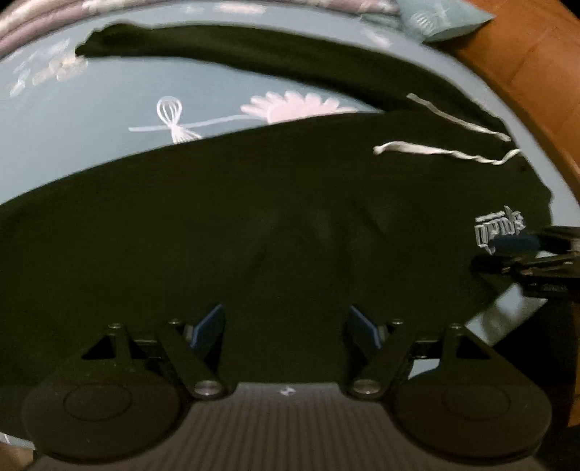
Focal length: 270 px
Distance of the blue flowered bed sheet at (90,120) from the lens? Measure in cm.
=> Seen from the camera, the blue flowered bed sheet at (90,120) lies at a depth of 22.7 cm.
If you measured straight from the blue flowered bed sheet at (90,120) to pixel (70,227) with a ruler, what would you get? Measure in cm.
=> The 3D distance between the blue flowered bed sheet at (90,120) and pixel (70,227) comes to 15.8 cm.
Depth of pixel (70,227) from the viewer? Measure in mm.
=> Pixel (70,227) is at a depth of 162 mm.
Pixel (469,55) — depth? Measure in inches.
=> From the viewpoint of this photo, pixel (469,55) is 28.0 in away.
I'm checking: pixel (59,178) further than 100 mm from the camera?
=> Yes.
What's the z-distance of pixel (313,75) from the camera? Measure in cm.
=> The camera sees pixel (313,75) at a depth of 33.4 cm.
